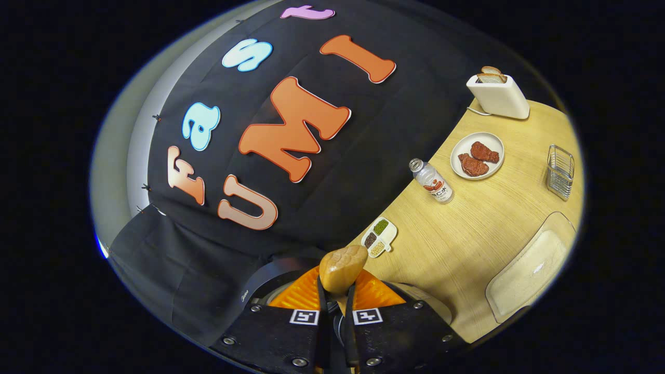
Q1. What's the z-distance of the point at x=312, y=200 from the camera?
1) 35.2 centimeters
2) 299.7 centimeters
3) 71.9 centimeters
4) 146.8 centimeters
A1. 3

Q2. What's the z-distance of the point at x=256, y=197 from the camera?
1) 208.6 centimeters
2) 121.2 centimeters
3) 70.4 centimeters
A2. 3

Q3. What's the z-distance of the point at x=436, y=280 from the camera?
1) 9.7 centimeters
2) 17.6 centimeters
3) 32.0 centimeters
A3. 3

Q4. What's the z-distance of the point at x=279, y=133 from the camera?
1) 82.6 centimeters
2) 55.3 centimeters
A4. 2

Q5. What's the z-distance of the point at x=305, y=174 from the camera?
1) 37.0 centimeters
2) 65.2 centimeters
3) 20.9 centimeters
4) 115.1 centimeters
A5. 2

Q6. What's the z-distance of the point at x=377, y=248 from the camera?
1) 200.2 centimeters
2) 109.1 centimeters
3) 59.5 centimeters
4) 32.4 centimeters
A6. 3

